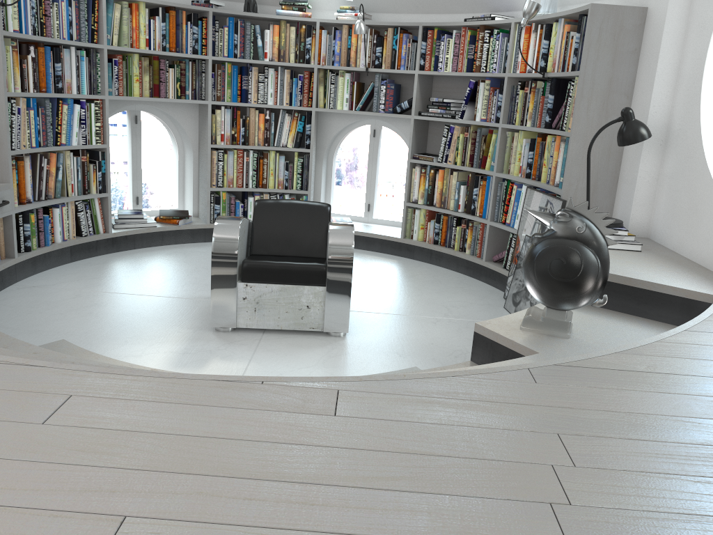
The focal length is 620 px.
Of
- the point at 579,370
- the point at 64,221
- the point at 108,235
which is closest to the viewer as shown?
the point at 579,370

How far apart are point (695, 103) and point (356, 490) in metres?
3.11

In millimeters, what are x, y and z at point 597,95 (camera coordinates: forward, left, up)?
(3857, -1503, 961)

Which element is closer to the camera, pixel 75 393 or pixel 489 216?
pixel 75 393

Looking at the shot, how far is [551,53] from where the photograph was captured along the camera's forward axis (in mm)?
4283

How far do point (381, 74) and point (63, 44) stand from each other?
257 cm

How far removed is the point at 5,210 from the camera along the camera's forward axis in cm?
408

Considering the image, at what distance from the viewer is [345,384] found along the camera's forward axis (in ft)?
5.20

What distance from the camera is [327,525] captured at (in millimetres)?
1064

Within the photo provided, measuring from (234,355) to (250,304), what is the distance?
37 cm

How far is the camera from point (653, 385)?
1.71 m

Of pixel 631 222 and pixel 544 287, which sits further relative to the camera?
pixel 631 222

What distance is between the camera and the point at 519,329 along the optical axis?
2.57 metres

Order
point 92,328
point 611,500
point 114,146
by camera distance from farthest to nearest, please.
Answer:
1. point 114,146
2. point 92,328
3. point 611,500

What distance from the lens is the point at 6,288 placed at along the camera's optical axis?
4.16m

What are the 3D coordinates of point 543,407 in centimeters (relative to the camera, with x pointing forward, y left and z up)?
(154, -47, -40)

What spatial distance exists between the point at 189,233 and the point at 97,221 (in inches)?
32.8

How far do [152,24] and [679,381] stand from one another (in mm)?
4746

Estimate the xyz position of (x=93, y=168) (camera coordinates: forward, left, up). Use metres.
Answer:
(4.91, 2.09, 0.64)

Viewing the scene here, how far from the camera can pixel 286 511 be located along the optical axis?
1091 mm

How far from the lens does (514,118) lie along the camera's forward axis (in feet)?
15.6

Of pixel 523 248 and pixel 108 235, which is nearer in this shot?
pixel 523 248

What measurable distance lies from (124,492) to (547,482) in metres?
0.81
